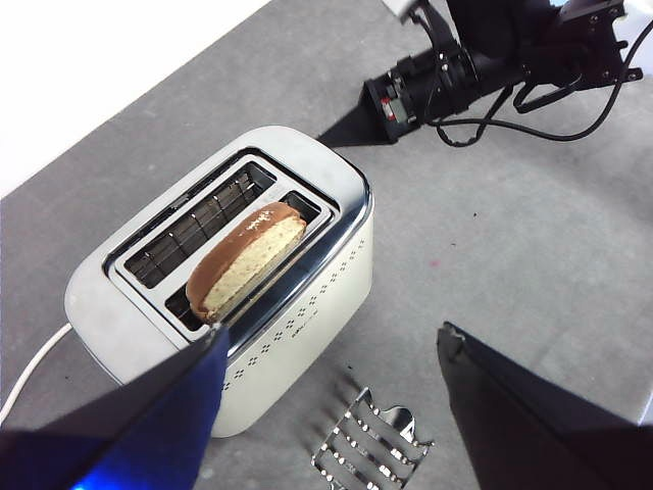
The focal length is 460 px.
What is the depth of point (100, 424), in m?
0.080
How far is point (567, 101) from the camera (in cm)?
67.7
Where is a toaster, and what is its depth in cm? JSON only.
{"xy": [128, 308], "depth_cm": 35.2}
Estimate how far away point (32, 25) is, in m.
0.554
